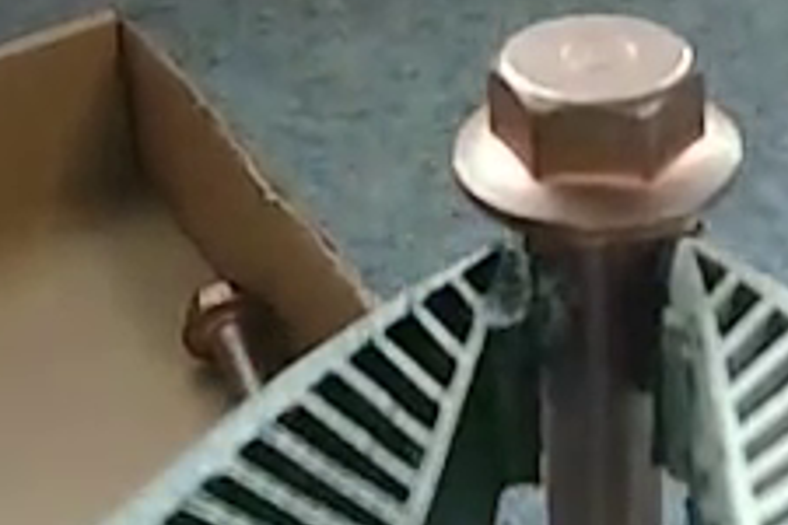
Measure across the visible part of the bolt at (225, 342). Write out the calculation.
Real size ≈ 2.0 cm
Edge pixels: (218, 376), (237, 287)
Size in the image = √((237 - 218)² + (376 - 287)²) = 91 px
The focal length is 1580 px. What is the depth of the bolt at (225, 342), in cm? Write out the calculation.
Distance from the camera = focal length · real size / size in the image = 1580 · 2.0 / 91 = 34.7 cm
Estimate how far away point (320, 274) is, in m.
0.336
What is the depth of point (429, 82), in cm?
44.9
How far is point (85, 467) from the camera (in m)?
0.340
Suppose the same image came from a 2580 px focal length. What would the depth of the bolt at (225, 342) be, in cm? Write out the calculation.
Distance from the camera = focal length · real size / size in the image = 2580 · 2.0 / 91 = 56.7 cm
